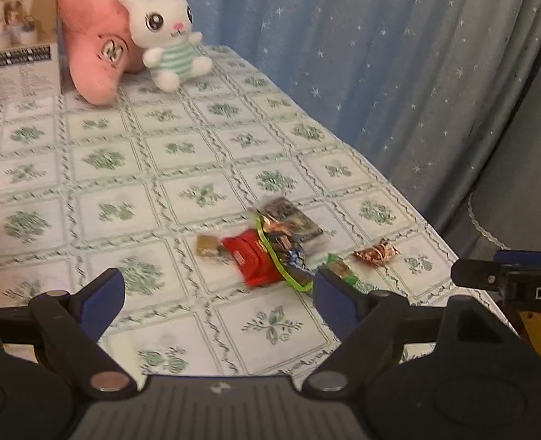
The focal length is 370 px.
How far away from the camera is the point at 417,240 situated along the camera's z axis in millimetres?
455

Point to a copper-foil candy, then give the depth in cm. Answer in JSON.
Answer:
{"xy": [377, 254], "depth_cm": 40.5}

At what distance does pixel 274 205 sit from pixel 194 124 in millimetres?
199

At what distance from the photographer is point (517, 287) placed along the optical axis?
0.177 meters

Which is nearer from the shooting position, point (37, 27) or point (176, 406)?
point (176, 406)

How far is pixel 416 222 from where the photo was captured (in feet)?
1.575

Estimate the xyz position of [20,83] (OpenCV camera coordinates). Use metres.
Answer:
(-0.387, -0.208, 0.458)

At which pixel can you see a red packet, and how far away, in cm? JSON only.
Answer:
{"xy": [253, 263], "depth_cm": 35.4}

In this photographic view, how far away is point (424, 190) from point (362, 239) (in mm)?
979

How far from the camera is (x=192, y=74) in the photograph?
1.961 ft

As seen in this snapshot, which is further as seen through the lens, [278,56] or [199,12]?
[278,56]

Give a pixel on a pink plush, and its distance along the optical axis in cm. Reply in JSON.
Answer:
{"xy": [95, 43], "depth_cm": 49.1}

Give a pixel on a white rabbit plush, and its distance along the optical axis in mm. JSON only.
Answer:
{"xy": [167, 33], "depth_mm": 514}

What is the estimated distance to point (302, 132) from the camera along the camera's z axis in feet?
1.858

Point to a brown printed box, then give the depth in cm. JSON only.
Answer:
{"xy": [17, 40], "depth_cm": 41.1}

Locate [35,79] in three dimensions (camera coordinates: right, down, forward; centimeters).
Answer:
(-36.4, -21.5, 47.0)

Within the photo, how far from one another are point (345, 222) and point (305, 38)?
634mm

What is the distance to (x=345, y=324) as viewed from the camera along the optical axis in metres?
0.116

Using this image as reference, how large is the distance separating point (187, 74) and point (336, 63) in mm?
501

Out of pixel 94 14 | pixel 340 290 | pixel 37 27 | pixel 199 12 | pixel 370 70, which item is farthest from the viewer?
pixel 370 70

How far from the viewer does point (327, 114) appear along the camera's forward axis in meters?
1.027

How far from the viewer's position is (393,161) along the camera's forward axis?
1.281 meters
